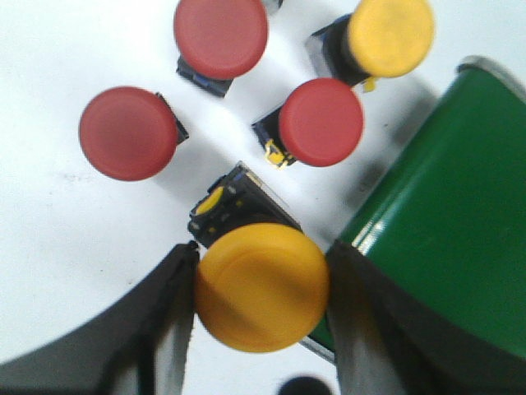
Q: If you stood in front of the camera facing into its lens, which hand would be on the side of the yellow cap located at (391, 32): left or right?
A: Left
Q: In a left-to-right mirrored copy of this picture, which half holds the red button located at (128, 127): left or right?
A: Right
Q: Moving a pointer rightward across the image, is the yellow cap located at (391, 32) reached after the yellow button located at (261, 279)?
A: Yes
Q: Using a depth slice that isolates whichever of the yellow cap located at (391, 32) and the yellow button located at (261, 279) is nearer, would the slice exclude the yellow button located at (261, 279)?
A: No
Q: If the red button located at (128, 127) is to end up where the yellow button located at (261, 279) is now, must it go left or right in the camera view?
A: Right
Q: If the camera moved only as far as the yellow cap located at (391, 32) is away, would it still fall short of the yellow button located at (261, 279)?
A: No
